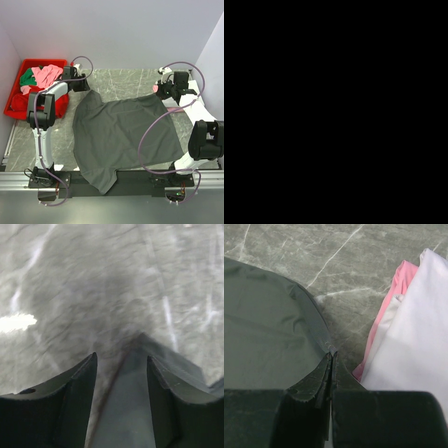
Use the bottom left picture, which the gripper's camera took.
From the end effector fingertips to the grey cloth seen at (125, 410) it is 2.9 in.
